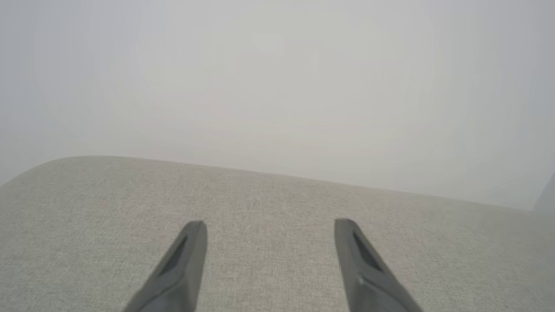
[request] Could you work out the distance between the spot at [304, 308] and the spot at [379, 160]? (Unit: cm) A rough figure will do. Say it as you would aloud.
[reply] Fifty centimetres.
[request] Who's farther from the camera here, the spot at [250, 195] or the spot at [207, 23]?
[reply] The spot at [207, 23].
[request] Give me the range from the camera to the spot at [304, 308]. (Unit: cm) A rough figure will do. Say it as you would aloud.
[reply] Twenty-six centimetres.
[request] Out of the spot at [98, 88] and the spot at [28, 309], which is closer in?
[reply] The spot at [28, 309].
